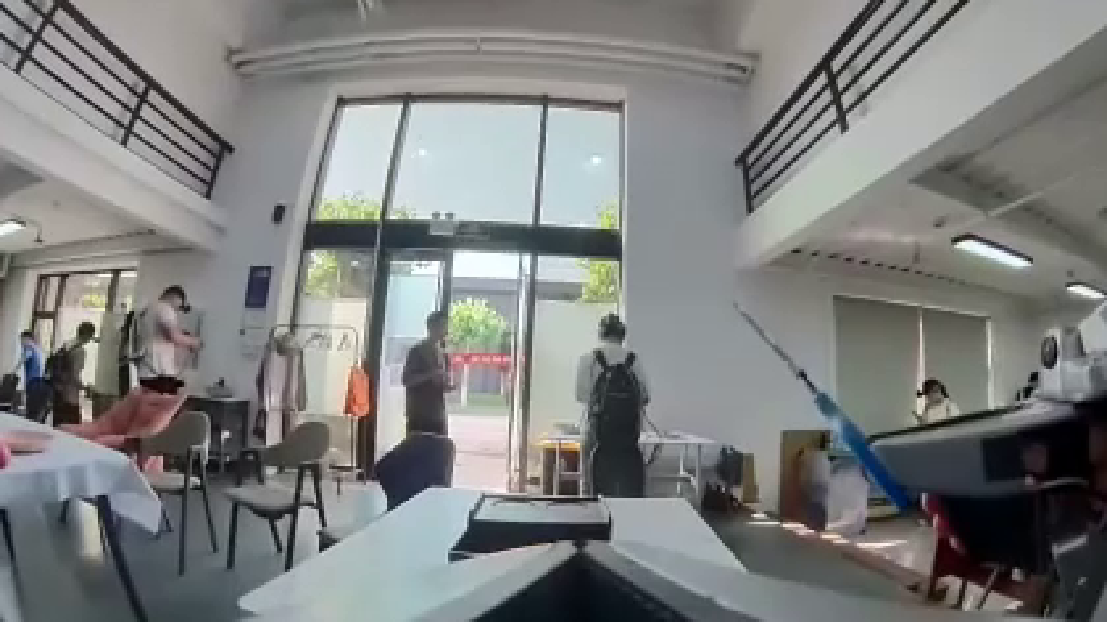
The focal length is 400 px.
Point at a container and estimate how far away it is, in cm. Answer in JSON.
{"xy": [531, 525], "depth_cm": 63.3}
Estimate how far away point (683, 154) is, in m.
4.259
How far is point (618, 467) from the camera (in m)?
2.325
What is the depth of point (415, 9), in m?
3.815
